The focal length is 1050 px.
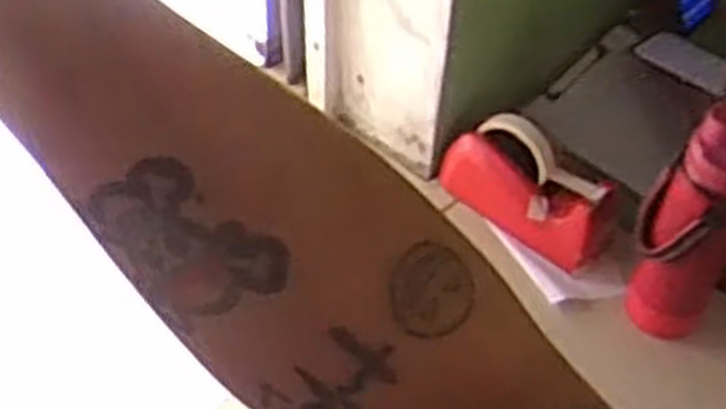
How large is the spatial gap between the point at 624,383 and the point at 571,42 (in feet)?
1.451

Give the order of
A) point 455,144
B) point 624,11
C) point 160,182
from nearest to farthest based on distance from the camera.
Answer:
point 160,182 → point 455,144 → point 624,11

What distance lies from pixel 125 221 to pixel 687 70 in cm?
114.0

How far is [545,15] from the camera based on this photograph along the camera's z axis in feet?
4.184

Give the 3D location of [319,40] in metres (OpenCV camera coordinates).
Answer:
(-0.049, -0.184, 1.187)

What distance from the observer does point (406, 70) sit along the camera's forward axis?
1.120 meters

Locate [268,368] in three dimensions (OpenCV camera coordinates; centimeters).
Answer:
(-2.8, 4.8, 30.2)

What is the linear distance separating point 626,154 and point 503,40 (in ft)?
0.747

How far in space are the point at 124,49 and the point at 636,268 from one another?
926 mm

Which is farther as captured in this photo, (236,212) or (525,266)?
(525,266)

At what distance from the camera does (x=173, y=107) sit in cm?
27.3

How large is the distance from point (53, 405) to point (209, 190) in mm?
746

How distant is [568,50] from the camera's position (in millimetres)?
1329

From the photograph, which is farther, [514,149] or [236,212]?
[514,149]

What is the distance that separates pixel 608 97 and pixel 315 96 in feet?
1.275

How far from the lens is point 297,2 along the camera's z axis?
3.927 ft

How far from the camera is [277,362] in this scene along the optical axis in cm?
29.9

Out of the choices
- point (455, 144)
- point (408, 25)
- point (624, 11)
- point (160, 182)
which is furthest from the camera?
point (624, 11)

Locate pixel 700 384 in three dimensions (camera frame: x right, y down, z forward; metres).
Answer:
(0.338, 0.181, 1.056)

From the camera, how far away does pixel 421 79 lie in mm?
1116

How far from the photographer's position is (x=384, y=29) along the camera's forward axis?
1100mm

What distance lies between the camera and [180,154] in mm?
278
